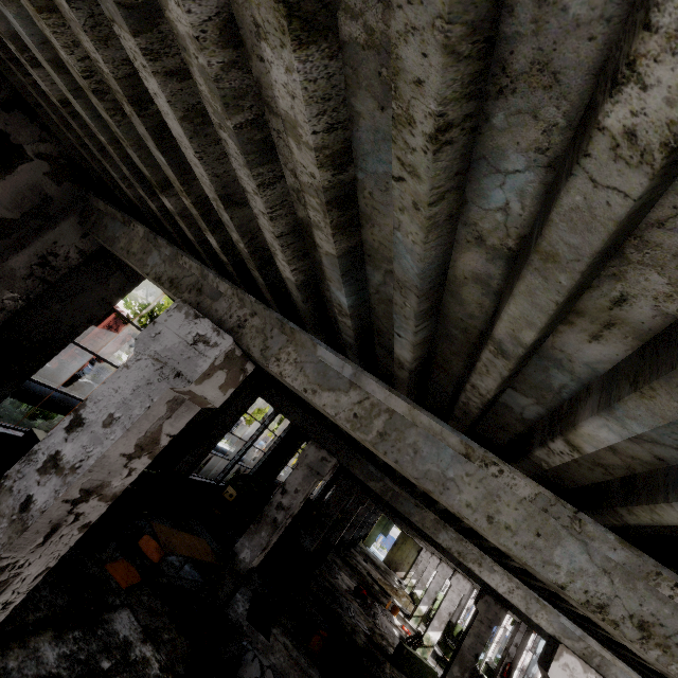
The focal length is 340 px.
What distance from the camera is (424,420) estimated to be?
7.72 ft

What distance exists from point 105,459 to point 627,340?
3365mm

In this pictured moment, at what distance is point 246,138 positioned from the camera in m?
1.66

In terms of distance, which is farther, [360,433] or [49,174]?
[49,174]

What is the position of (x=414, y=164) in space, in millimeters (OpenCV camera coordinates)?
(245, -565, 1099)

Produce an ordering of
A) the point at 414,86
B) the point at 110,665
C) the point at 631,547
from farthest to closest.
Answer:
the point at 110,665
the point at 631,547
the point at 414,86

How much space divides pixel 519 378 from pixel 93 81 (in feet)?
11.0

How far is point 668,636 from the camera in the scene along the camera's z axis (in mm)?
1758

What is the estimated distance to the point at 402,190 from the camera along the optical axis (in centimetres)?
121

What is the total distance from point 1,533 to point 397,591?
28.7 meters

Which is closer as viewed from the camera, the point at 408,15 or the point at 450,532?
the point at 408,15

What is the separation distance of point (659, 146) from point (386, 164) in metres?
0.90

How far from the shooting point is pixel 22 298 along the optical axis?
428cm

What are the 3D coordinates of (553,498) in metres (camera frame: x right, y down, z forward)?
(1.27, 0.94, 2.00)

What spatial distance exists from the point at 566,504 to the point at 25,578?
12.8 feet

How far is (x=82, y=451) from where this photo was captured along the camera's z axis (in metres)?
2.64

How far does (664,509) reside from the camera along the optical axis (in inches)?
66.4

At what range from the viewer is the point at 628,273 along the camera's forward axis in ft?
3.59

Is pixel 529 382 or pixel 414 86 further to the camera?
pixel 529 382

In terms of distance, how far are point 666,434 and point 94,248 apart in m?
5.98

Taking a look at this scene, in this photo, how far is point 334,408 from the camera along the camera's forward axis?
8.66 ft

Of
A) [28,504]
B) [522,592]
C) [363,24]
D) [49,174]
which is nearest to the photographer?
[363,24]

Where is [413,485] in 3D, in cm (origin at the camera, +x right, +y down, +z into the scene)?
(177, 347, 802)
